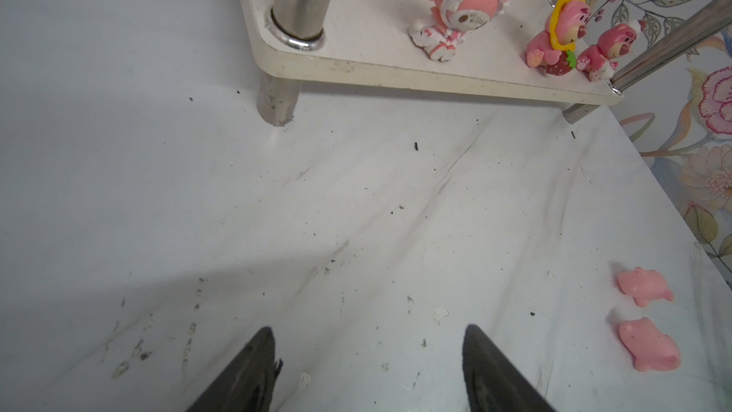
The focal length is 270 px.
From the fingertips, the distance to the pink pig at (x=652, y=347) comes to 299 millimeters.
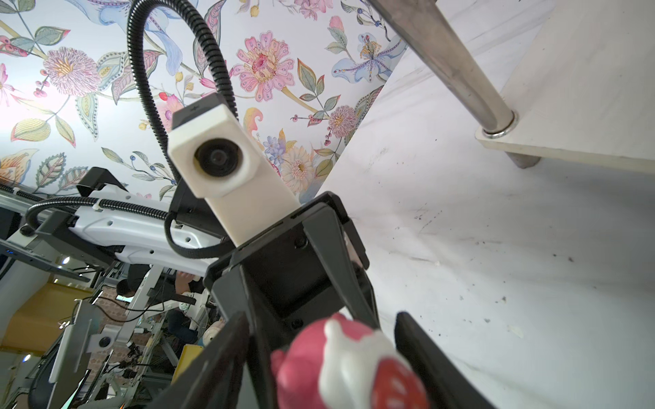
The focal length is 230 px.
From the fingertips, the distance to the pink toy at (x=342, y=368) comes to 41 millimeters.
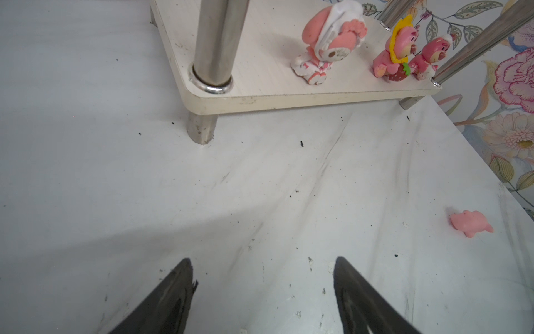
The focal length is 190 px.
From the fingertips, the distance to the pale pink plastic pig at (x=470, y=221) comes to 347 millimeters.
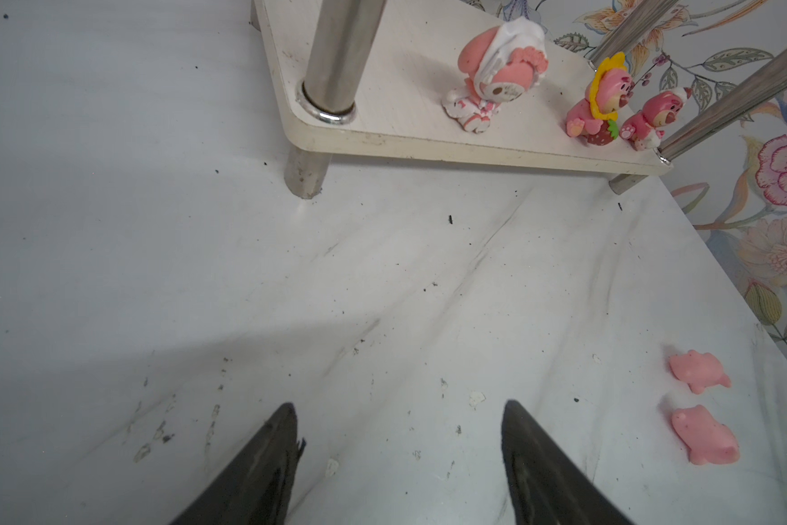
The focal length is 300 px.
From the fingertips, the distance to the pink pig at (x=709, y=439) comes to 306 millimeters.
